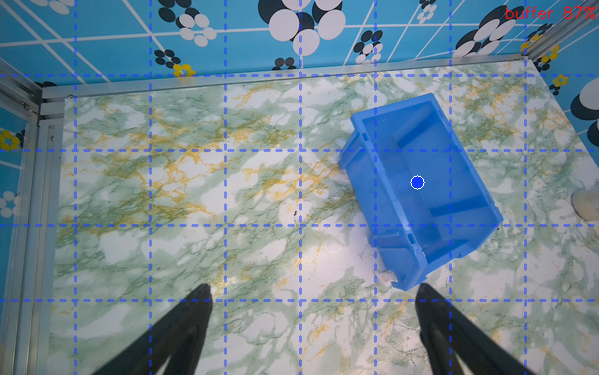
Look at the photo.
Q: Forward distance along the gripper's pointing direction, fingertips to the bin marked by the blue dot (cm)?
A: The bin marked by the blue dot: 29.4 centimeters.
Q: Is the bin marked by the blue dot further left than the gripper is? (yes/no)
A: no
